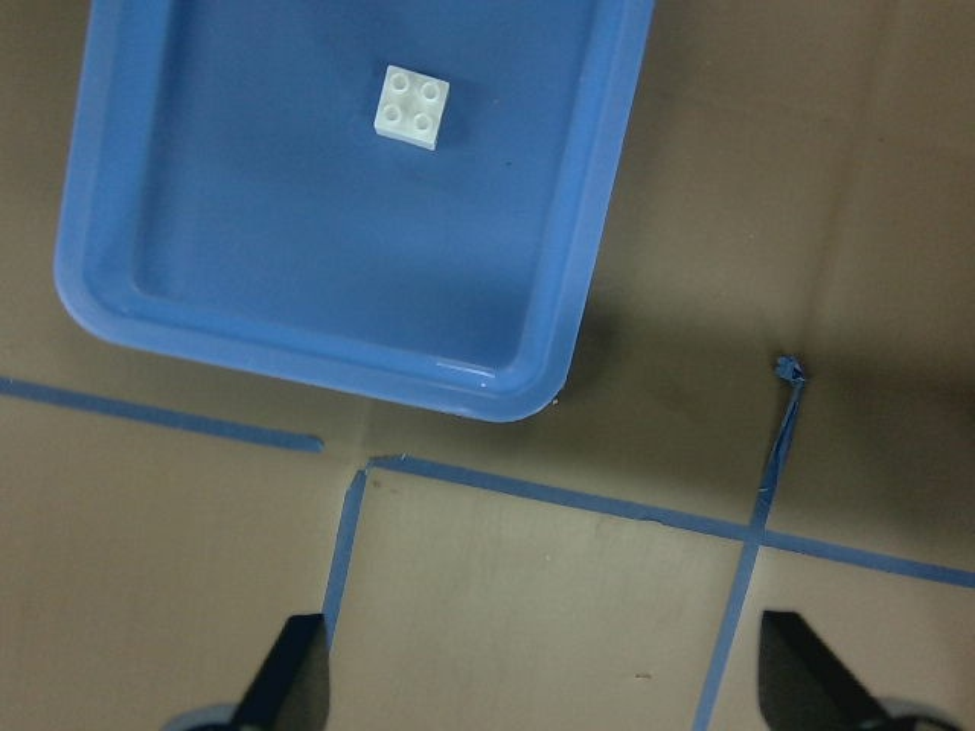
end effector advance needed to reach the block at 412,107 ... 22.2 centimetres
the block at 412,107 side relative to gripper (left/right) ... left
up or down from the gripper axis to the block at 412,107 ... up
